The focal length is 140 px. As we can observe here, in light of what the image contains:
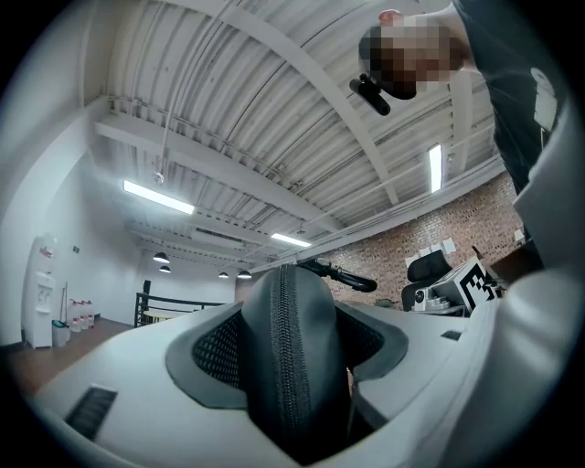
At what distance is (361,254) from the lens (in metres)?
3.616

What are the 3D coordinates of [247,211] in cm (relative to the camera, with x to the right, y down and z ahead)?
(-107.2, -51.9, 326.8)

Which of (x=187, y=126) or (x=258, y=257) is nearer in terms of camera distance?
(x=187, y=126)

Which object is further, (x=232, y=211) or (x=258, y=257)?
(x=258, y=257)

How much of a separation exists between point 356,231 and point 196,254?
20.751 feet

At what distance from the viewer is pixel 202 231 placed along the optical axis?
3480mm

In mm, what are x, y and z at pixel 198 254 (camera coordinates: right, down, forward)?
(-4067, 963, 5402)

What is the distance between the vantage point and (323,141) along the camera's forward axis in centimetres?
177.5

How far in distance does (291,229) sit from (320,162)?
2511mm

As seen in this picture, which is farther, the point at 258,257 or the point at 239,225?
the point at 258,257

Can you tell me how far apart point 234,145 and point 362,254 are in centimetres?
386.4

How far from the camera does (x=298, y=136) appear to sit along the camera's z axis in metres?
1.711

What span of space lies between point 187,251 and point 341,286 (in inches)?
242.55

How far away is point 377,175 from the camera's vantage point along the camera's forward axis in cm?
235.3

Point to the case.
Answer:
(292, 366)

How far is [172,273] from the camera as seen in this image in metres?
4.659

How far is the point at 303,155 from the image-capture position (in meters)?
2.006

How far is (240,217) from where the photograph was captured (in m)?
3.490
